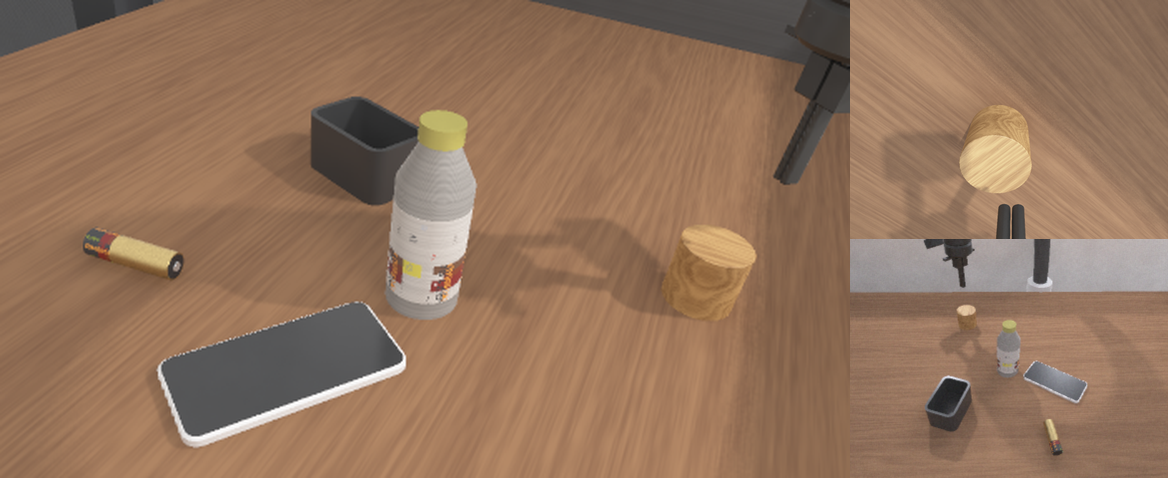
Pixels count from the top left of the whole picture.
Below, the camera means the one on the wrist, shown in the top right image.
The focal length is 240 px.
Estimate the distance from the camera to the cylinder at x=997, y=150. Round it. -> 7 inches
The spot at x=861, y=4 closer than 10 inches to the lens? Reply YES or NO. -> YES
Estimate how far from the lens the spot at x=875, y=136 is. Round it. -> 9 inches
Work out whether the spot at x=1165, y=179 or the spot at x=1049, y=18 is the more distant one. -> the spot at x=1165, y=179
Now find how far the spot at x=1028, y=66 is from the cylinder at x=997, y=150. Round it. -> 3 inches
